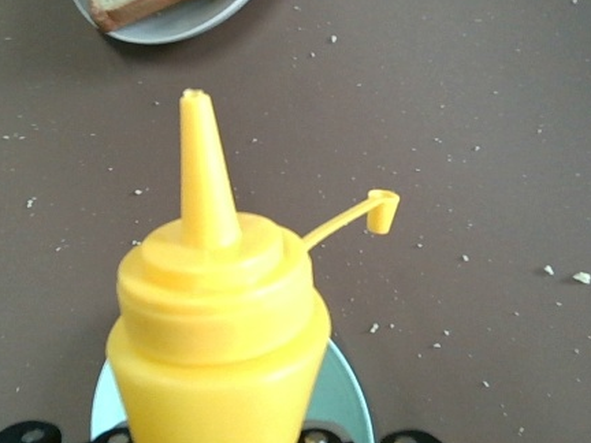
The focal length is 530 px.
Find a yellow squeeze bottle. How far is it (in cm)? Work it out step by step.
Pixel: (216, 346)
Opposite edges: (118, 288), (319, 366)
Size in pixels = sqrt((319 - 118)^2 + (366 - 288)^2) = 216 px
True size: about 4.1 cm
Distance = focal length * true size / size in pixels = 530 * 4.1 / 216 = 10.1 cm
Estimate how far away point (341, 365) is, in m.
0.313
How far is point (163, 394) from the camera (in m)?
0.093
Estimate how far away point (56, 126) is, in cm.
44.3
